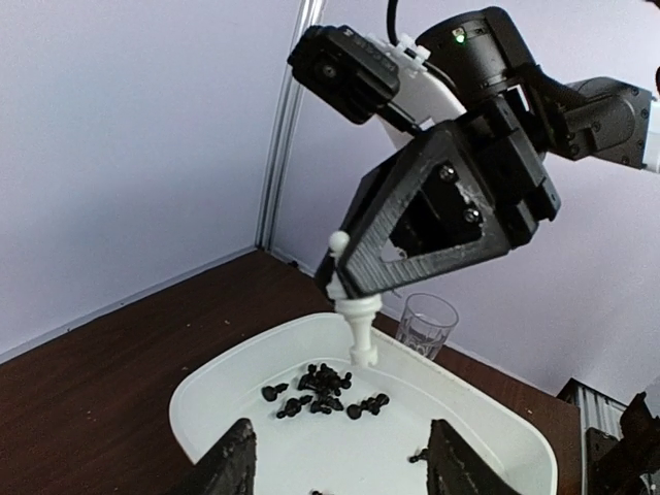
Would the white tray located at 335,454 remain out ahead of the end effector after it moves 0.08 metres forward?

Yep.

